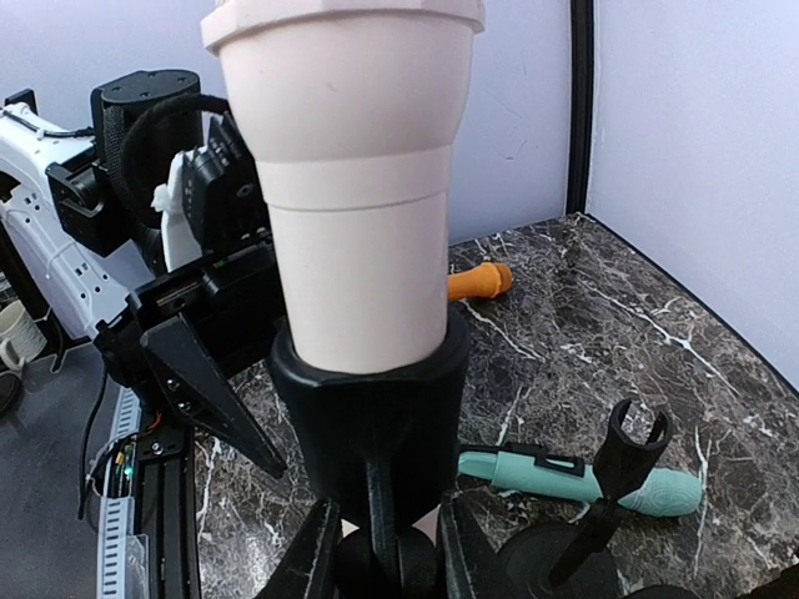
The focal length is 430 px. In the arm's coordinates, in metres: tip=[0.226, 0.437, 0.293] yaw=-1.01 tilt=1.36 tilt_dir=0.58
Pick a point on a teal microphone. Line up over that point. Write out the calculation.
Teal microphone: at (526, 468)
Where the gripper would land: (389, 517)
Offset right in the image: about 0.092 m
Offset up in the image: about 0.133 m
Image right, in the arm's axes = (cos(yaw), sin(yaw)) = (cos(-1.01), sin(-1.01)) = (0.532, -0.847)
Image up, in the arm's axes = (-sin(yaw), cos(yaw)) = (0.847, 0.532)
Move = offset right * image right + offset up * image up = 0.092 * (0.532, -0.847) + 0.133 * (0.847, 0.532) = (0.162, -0.007) m
New position = tip + move = (0.226, 0.437) + (0.162, -0.007) = (0.388, 0.430) m
Distance to move = sqrt(0.162^2 + (-0.007)^2) = 0.162 m
Lined up to begin with (within 0.02 m)? 0.162 >= 0.02, so no
